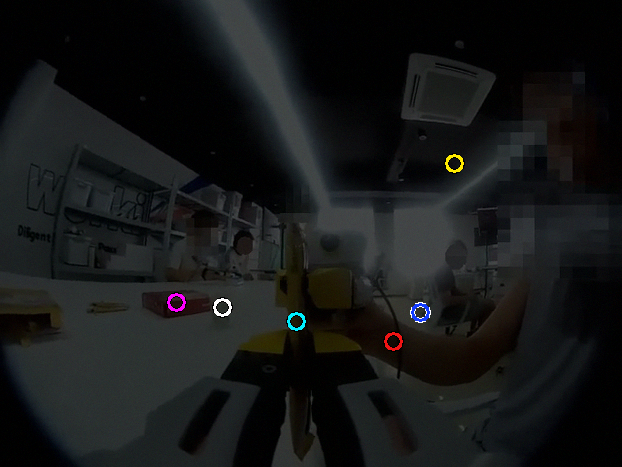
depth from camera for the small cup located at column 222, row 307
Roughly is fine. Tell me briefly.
The depth is 0.5 metres.
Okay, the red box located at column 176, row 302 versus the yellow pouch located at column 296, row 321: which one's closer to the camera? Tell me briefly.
Going with the yellow pouch.
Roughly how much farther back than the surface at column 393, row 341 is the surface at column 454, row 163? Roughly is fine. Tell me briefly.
2.7 metres behind.
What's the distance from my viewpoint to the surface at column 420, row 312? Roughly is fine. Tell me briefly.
3.1 metres or so.
